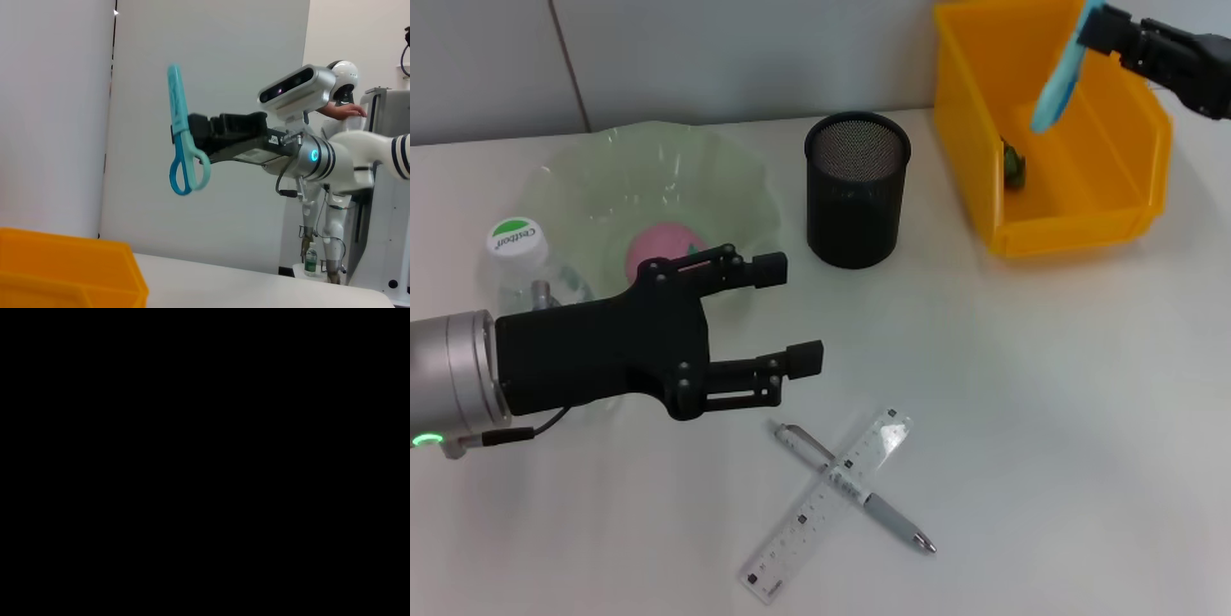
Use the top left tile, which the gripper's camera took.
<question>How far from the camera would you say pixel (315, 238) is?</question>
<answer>Approximately 2.15 m.</answer>
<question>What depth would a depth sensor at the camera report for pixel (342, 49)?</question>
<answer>Approximately 2.28 m.</answer>
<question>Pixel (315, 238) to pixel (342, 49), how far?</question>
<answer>Approximately 1.09 m.</answer>
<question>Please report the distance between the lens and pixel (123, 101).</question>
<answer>Approximately 0.82 m.</answer>
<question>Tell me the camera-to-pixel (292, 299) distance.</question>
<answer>Approximately 0.67 m.</answer>
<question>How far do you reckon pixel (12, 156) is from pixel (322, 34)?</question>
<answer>Approximately 2.12 m.</answer>
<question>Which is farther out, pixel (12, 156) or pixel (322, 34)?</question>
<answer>Pixel (322, 34).</answer>
